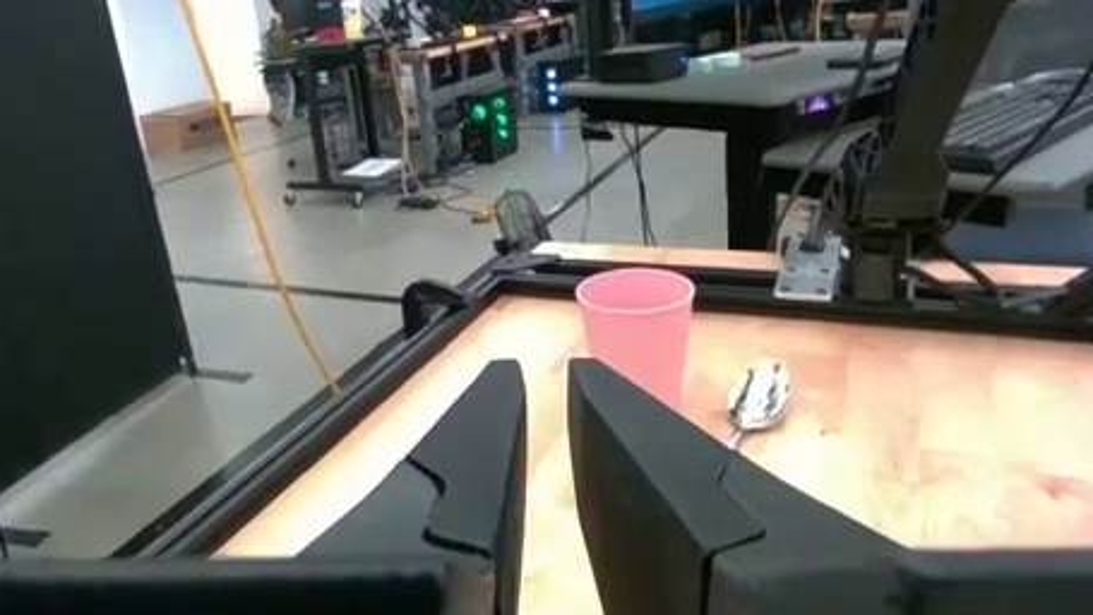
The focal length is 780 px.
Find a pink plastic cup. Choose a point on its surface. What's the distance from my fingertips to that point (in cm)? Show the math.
Where the fingertips would meet: at (536, 384), depth ≈ 11.0 cm
Pink plastic cup: at (637, 335), depth ≈ 52.8 cm
Forward = object depth - fingertip depth = 52.8 - 11.0 = 41.8 cm
Right of the fingertips ≈ 10.7 cm
Down from the fingertips ≈ 4.0 cm
Total distance = √(forward² + right² + down²) = √(41.8² + 10.7² + 4.0²) = 43.3 cm
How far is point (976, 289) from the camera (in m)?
0.684
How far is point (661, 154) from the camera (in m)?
3.979
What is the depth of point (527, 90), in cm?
561.2
